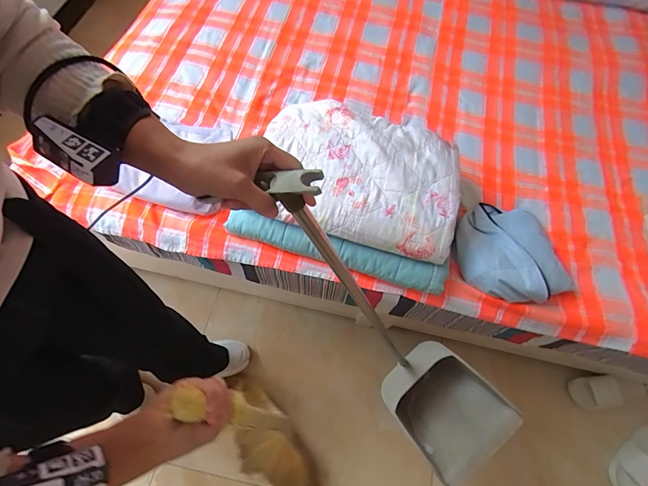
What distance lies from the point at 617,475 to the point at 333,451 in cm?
83.7

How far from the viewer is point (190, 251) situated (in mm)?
815

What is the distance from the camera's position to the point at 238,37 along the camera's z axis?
1157 millimetres

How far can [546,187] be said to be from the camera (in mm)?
934

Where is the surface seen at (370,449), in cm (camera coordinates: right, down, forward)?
(14.5, 64.9, 108.0)

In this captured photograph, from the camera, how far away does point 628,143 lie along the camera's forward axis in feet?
3.271

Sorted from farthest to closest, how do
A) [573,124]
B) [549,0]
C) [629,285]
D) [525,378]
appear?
[549,0]
[525,378]
[573,124]
[629,285]

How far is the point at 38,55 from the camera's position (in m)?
0.287

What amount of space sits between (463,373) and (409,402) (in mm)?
151

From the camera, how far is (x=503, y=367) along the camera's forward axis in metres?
1.163

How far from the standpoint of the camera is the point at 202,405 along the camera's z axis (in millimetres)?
349

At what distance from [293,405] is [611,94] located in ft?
4.655

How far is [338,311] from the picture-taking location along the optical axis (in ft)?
3.954

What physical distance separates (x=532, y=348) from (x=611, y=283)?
0.435m

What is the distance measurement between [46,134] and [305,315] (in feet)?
3.339

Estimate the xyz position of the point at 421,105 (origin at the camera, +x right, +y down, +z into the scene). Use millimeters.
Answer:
(305, -428, 1070)

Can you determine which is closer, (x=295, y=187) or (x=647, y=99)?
(x=295, y=187)

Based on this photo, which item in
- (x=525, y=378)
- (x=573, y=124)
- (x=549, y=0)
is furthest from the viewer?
(x=549, y=0)

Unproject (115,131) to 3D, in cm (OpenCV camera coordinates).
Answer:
(-18.5, -9.9, 30.5)

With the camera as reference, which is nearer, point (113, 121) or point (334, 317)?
point (113, 121)

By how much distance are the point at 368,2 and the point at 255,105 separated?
0.646m

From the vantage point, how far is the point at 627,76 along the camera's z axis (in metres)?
1.096

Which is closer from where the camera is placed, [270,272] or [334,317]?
[270,272]
